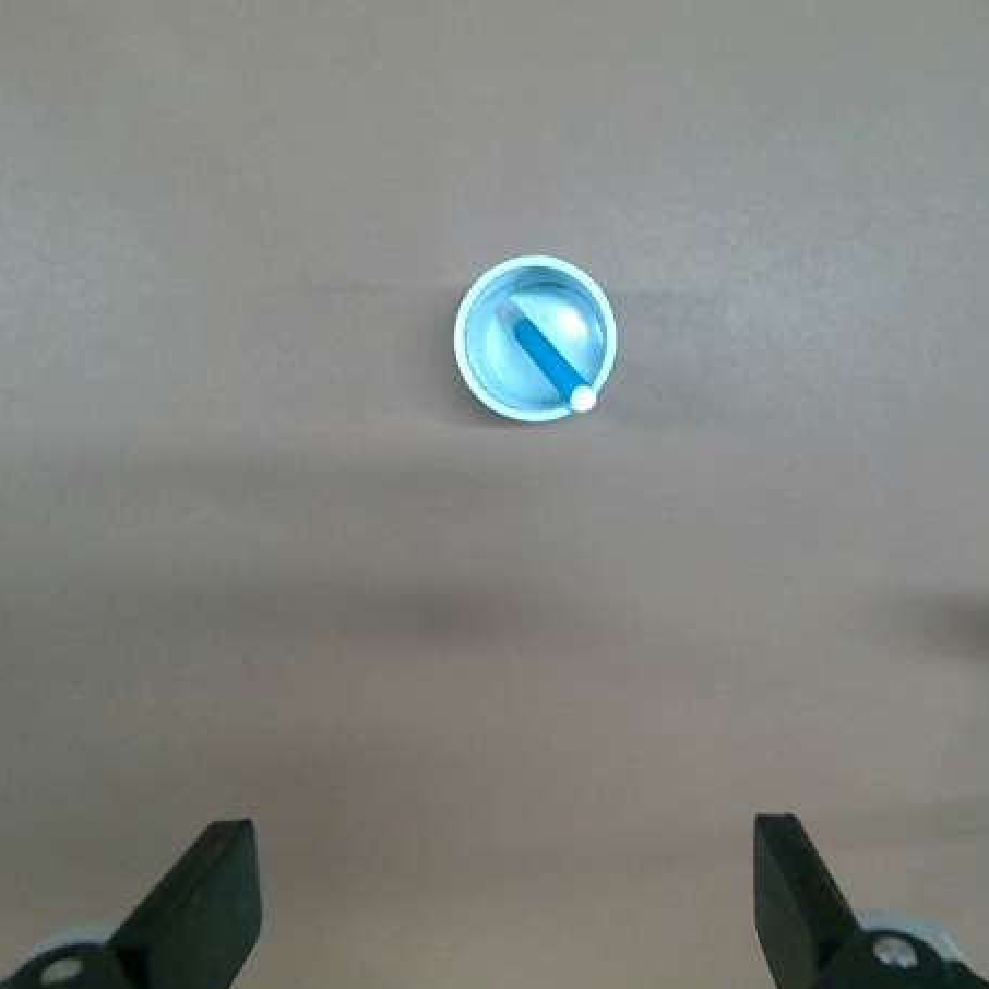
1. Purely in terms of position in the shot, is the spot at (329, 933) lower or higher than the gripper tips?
lower
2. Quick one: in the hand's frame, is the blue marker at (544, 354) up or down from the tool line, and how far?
up 4.7 in
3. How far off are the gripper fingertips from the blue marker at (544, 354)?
about 14.0 in
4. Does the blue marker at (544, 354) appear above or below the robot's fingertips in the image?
above
